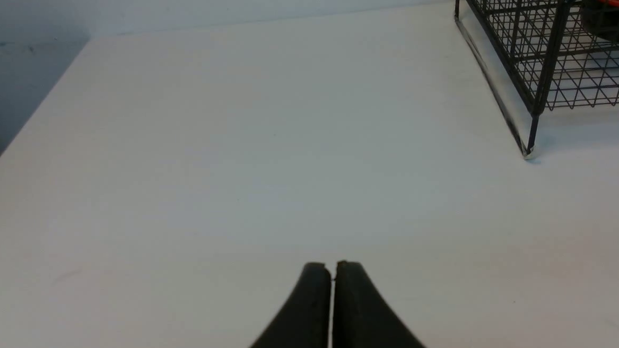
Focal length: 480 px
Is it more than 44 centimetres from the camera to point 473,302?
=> No
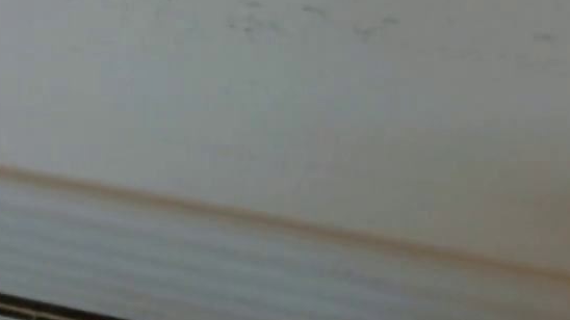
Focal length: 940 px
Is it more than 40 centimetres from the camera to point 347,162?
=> No
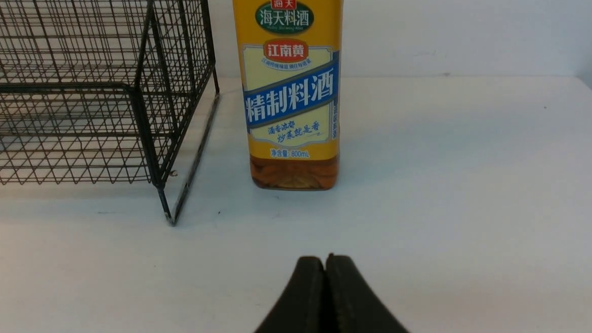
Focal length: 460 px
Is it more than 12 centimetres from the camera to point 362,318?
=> No
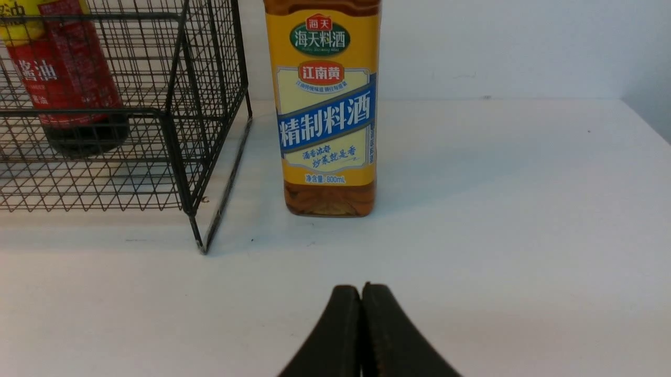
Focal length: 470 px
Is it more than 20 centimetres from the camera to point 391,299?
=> No
